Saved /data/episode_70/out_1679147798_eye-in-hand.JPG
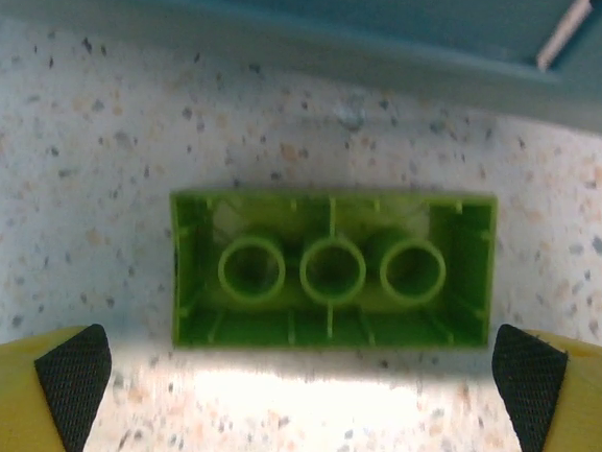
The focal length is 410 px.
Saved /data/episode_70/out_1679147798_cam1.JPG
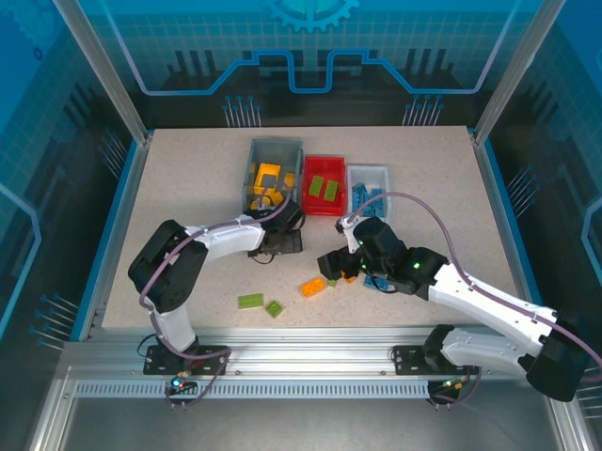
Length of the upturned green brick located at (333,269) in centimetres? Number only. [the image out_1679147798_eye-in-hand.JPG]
6.2
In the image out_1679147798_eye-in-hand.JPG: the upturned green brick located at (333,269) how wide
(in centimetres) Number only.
3.2
